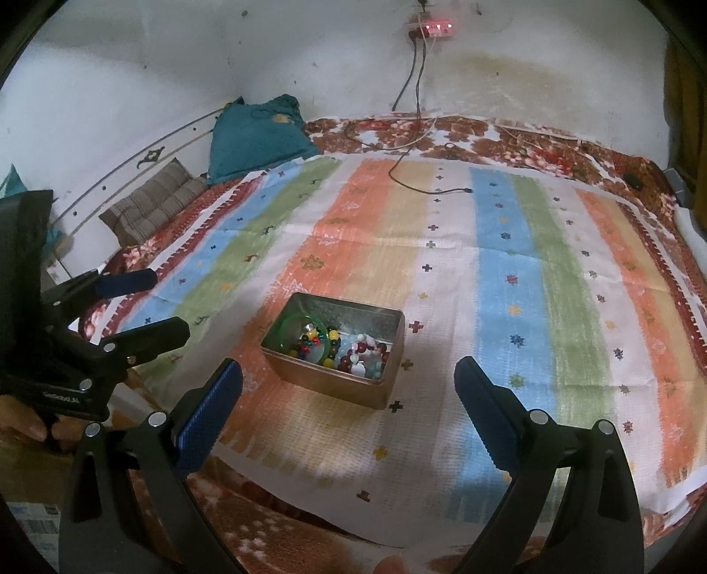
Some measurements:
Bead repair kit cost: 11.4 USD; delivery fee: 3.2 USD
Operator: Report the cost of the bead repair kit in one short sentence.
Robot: The bead repair kit costs 11.4 USD.
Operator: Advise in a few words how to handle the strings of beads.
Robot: Lift gently, avoid snagging or pulling
Operator: What's the range from the camera to pixel (213, 234)? Give it in centimeters. Leave out the unit.
Robot: 59.1
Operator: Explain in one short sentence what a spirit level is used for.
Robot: A spirit level is used to check whether a surface is level or plumb.
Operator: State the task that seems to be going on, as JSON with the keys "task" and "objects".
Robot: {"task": "picking up or sorting beaded items", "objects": ["beaded items", "open container"]}
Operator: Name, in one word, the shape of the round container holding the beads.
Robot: Rectangular
